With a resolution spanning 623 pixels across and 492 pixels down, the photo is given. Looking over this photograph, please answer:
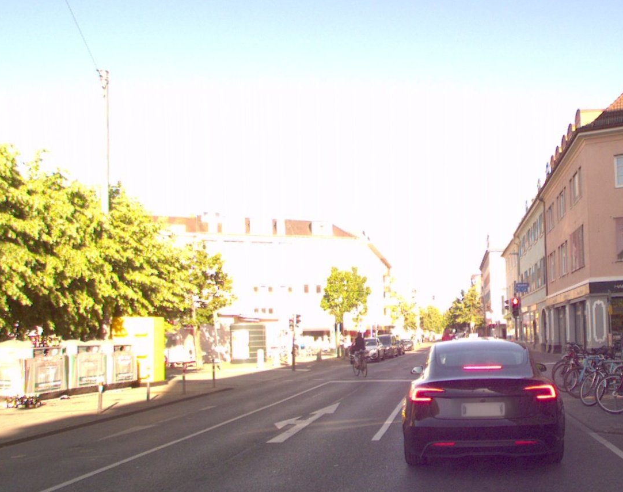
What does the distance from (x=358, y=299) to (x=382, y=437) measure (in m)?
46.4

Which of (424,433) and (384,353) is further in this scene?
(384,353)

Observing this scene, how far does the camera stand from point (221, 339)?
4495 cm

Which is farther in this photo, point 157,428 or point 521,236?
point 521,236

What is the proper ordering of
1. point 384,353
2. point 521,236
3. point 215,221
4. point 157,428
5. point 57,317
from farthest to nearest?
point 215,221
point 521,236
point 384,353
point 57,317
point 157,428

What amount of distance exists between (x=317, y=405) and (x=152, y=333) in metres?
10.5

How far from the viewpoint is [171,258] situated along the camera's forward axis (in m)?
23.8

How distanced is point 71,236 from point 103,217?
1.94 metres

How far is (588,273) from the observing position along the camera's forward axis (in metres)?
25.1

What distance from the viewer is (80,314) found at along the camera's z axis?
68.1 ft

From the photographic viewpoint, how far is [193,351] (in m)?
37.9

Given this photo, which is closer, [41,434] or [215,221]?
[41,434]

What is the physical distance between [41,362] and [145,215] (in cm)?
930

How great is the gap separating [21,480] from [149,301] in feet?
52.1

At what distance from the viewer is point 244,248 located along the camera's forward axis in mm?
85058

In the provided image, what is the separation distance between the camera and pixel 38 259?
1813 centimetres

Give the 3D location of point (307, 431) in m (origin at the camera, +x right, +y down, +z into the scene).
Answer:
(-0.04, 2.93, 8.91)

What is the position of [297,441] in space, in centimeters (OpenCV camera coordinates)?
(-17, 282, 817)

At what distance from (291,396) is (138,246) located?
978 centimetres

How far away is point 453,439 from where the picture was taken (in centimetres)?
538

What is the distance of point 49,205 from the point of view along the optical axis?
19.0 m

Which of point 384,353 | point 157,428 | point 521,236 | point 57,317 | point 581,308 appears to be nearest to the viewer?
point 157,428

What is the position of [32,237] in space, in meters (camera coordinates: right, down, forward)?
(-7.36, -0.05, 18.21)
